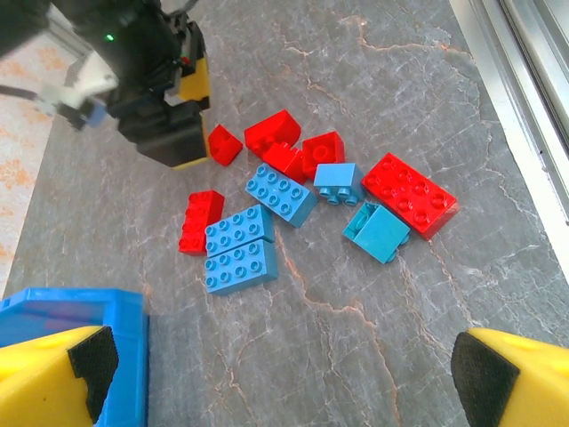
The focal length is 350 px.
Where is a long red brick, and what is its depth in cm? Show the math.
Location: (411, 195)
Endpoints: (375, 164), (445, 222)
Size in pixels = √((445 - 375)² + (222 - 164)²) = 91 px
Actual size ≈ 6.6 cm
Depth = focal length × actual size / size in pixels = 350 × 6.6 / 91 = 25.4 cm
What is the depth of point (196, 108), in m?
0.278
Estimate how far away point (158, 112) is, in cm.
27.3
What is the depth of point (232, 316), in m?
0.310
